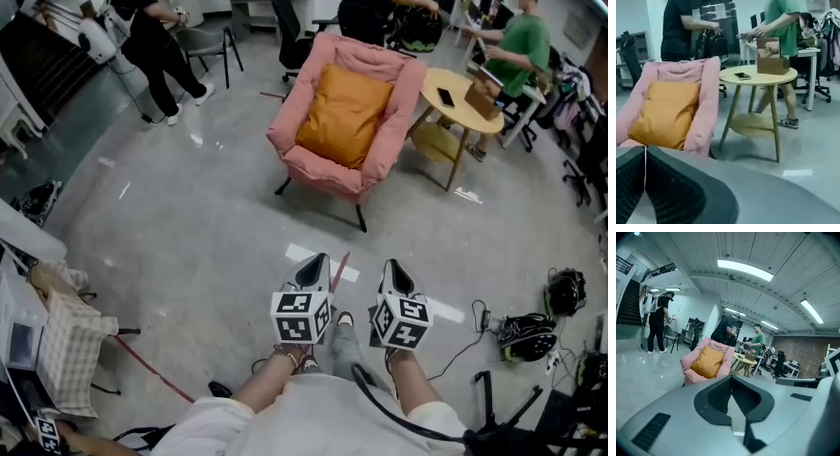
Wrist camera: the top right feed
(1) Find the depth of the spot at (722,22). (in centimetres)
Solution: 461.1 cm
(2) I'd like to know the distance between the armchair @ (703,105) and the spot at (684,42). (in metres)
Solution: 0.712 m
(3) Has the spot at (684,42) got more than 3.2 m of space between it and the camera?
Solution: No
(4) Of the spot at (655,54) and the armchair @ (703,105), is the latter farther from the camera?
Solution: No
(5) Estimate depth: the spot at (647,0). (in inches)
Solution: 88.9 in
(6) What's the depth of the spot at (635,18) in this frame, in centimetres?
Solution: 230.9 cm
